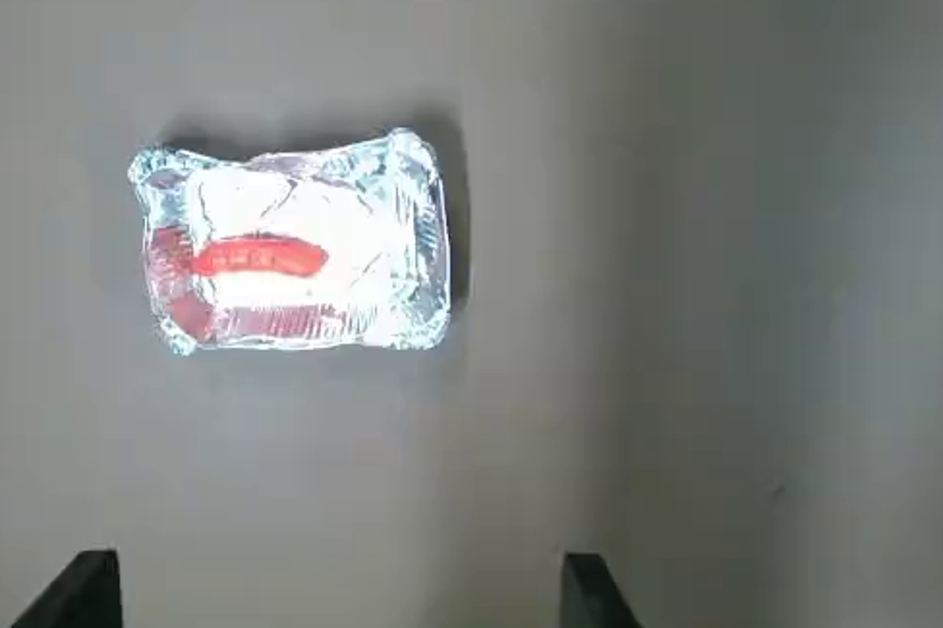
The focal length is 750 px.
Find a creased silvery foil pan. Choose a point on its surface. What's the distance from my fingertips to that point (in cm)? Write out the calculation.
Where the fingertips would meet: at (346, 565), depth ≈ 15.6 cm
Creased silvery foil pan: at (371, 250), depth ≈ 57.2 cm
Ahead = object depth − fingertip depth = 57.2 − 15.6 = 41.6 cm
Right of the fingertips ≈ -0.2 cm
Down from the fingertips ≈ -10.5 cm
Straight-line distance = √(ahead² + right² + down²) = √(41.6² + (-0.2)² + (-10.5)²) = 42.9 cm
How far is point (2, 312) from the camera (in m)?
0.623
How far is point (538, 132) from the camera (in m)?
0.552
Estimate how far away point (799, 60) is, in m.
0.525
